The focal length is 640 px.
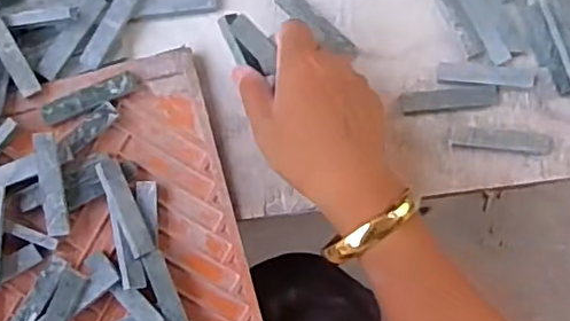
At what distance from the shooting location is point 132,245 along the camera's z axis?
1.281ft

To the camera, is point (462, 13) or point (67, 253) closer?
point (67, 253)

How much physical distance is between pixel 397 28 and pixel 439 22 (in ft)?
0.092

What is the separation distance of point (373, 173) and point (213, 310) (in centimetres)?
13.9

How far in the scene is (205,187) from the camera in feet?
1.373

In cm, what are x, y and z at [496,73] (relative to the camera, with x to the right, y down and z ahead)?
(13.8, -5.5, 43.7)

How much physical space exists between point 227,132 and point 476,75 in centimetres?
16.9

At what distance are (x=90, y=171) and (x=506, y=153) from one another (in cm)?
27.0

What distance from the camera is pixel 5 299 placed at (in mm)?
394

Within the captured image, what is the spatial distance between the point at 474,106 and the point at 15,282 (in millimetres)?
318

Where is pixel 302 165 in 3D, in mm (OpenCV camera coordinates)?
(9, 4, 354)

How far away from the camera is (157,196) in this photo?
413 millimetres

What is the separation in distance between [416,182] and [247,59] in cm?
13.7

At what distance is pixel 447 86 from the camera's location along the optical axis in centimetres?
44.1

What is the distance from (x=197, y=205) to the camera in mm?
417

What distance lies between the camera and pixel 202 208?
0.417 metres

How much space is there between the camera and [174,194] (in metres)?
0.418

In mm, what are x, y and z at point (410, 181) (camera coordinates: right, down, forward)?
(82, 15, 428)

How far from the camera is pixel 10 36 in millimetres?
407
